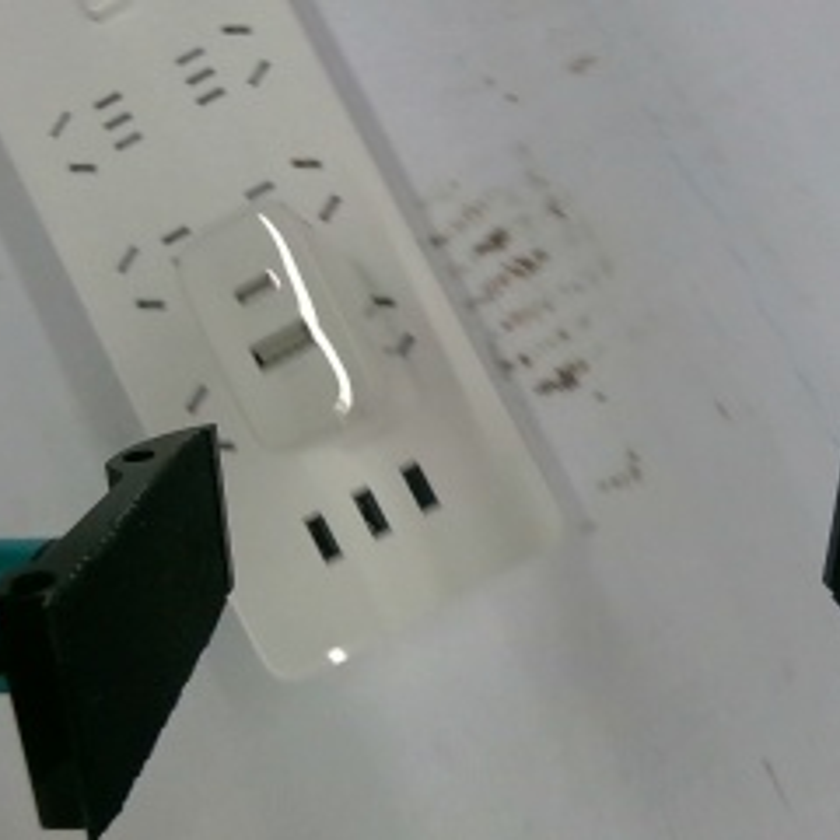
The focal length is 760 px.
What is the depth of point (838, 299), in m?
0.22
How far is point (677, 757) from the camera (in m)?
0.22
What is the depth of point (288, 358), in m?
0.20
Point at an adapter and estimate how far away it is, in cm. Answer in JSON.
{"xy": [278, 330], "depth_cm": 19.8}
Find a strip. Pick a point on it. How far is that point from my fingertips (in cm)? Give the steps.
Where the fingertips would meet: pixel (507, 463), depth ≈ 11.2 cm
Strip: pixel (159, 141), depth ≈ 20.3 cm
Ahead = object depth − fingertip depth = 20.3 − 11.2 = 9.1 cm
Right of the fingertips ≈ -8.6 cm
Down from the fingertips ≈ -8.1 cm
Straight-line distance = √(ahead² + right² + down²) = √(9.1² + (-8.6)² + (-8.1)²) = 14.9 cm
